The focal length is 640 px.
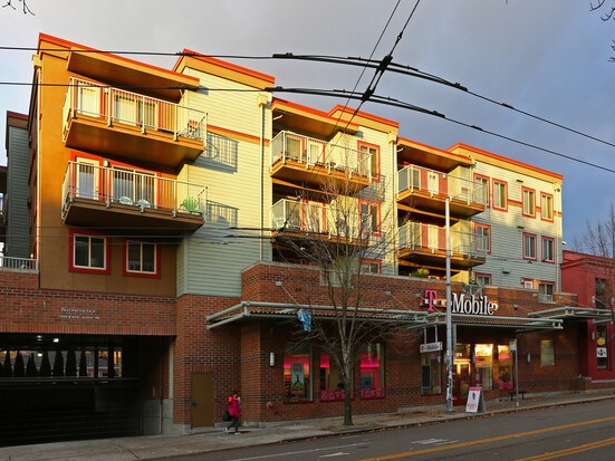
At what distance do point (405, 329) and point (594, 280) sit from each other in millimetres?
16011

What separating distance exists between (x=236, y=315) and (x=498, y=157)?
2037 cm

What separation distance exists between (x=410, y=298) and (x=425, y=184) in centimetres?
678

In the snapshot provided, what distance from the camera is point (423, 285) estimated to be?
28007 millimetres

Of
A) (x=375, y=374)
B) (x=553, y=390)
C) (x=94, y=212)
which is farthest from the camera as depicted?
(x=553, y=390)

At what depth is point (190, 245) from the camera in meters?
24.1

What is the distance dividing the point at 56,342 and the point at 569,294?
26521 mm

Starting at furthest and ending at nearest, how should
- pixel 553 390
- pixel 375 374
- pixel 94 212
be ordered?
pixel 553 390
pixel 375 374
pixel 94 212

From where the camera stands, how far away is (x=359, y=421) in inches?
909

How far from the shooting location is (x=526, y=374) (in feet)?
105

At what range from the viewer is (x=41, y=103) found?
23265 millimetres

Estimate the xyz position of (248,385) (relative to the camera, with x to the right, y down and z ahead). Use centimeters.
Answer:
(-219, 575, 2371)

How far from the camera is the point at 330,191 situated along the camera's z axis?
81.8 feet

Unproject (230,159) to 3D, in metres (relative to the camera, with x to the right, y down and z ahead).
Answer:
(-3.11, -2.88, 25.82)

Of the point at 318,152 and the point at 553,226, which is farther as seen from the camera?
the point at 553,226

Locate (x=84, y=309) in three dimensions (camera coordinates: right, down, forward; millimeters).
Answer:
(-7846, 2784, 22403)

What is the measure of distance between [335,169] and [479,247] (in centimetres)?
1080

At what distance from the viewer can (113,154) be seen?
949 inches

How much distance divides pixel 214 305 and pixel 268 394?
12.9 feet

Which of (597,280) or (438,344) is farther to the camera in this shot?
(597,280)

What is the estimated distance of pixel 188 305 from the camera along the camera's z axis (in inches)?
928

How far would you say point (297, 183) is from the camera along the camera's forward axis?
27891 millimetres

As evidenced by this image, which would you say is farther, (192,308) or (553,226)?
(553,226)
